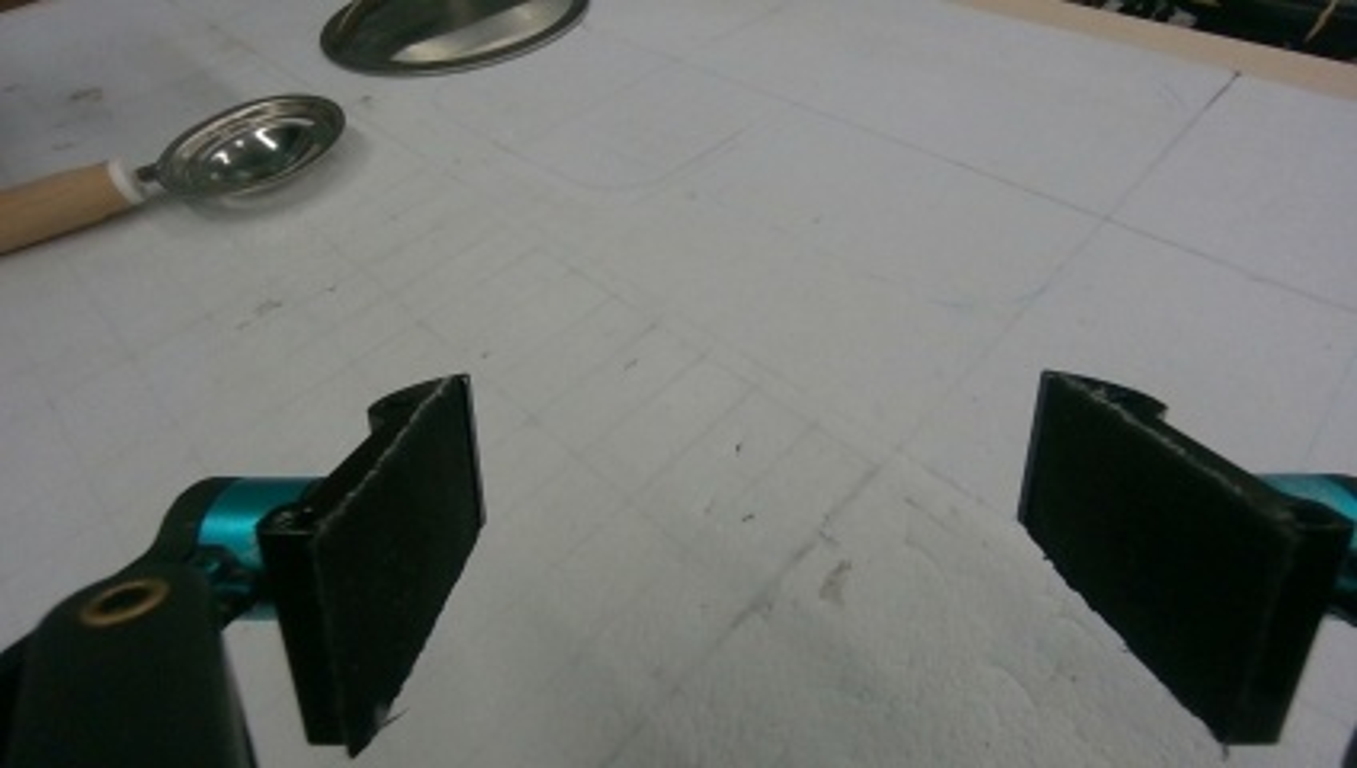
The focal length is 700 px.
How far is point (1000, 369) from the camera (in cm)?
19.1
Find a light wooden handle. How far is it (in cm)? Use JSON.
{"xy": [68, 200], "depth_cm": 25.5}
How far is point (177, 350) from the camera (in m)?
0.217
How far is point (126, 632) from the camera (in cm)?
5.5
